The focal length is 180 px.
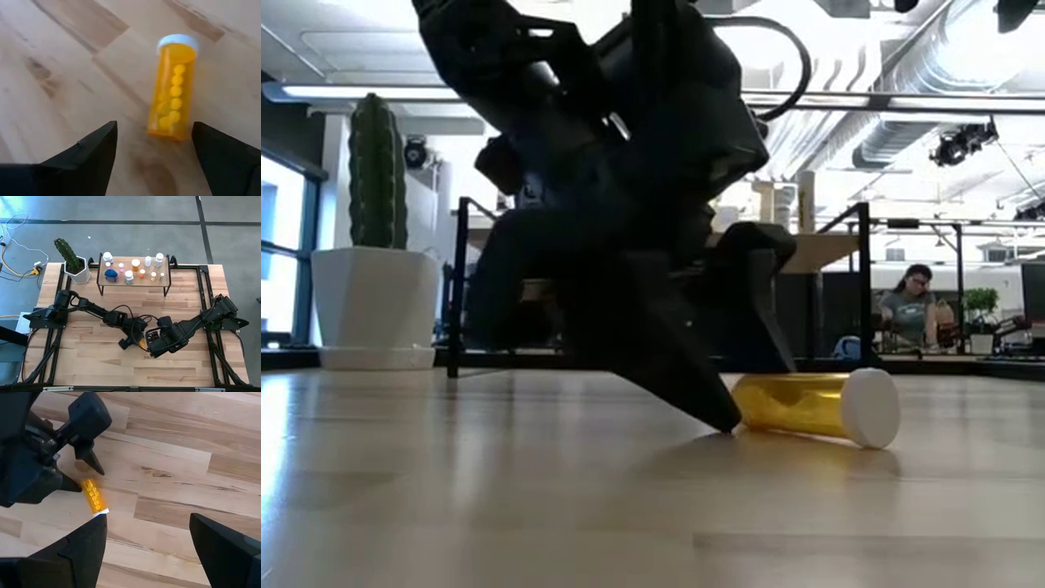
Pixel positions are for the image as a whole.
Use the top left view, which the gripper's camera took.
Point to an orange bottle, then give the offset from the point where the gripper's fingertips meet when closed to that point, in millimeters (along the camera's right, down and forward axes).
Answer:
(174, 86), offset (9, -27, -3)

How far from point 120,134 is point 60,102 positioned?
55mm

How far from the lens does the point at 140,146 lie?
0.372 ft

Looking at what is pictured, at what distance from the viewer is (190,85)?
111mm

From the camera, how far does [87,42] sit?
0.155 metres

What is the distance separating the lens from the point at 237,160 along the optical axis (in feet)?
0.206

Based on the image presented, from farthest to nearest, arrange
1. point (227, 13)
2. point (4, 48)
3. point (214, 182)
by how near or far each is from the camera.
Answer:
point (4, 48), point (227, 13), point (214, 182)

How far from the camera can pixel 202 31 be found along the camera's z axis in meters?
0.133

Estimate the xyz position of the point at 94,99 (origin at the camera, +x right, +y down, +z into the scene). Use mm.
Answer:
(-26, 1, 133)

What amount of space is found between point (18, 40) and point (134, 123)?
0.144m

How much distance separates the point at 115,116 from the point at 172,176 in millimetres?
53

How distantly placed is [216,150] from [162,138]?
38mm

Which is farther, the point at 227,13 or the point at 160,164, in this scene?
the point at 227,13

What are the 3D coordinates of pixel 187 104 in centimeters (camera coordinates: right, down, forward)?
(3.6, 0.4, 10.7)

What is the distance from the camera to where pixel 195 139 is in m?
0.100

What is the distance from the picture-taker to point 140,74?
13.2 centimetres

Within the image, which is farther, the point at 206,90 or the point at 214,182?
the point at 206,90

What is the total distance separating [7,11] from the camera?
0.644 feet
